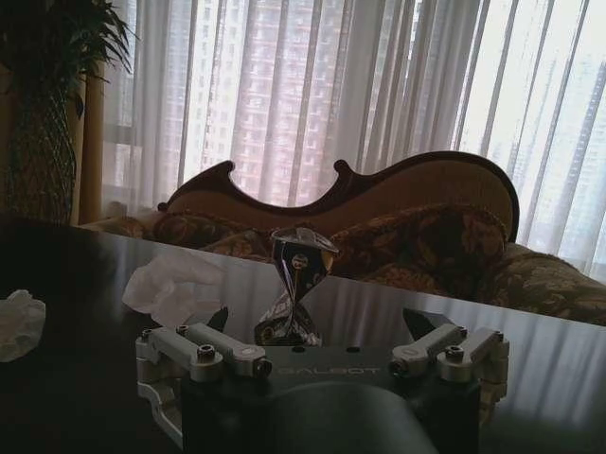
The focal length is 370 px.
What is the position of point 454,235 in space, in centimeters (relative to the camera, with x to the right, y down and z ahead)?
(57.9, 2.4, 137.1)

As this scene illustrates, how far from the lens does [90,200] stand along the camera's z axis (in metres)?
2.521

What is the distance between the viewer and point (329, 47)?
2.162 m

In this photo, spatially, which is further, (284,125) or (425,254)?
(284,125)

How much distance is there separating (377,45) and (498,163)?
970mm

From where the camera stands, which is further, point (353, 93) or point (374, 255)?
point (353, 93)

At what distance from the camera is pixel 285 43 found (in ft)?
7.218

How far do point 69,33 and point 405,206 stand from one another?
169.2cm

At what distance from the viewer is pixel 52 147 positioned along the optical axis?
71.98 inches

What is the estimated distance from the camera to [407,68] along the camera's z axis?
6.977 ft

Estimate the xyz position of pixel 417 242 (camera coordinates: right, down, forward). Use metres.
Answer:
(0.449, 0.050, 1.407)

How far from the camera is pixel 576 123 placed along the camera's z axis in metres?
2.013

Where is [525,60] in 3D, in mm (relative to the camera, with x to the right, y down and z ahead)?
(1242, -934, 2018)

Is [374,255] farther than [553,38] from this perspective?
No

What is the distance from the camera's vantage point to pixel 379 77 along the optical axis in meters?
2.152

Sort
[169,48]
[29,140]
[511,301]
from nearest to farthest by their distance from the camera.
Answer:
[511,301] < [29,140] < [169,48]

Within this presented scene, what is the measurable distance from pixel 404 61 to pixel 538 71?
0.719 meters

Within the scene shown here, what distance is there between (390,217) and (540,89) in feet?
4.344

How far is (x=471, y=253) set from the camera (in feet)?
4.439

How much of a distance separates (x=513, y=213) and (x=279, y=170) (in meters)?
1.322

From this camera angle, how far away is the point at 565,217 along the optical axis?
6.838 feet

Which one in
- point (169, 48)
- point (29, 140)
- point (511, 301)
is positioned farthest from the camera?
point (169, 48)

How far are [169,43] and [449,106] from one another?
5.764ft
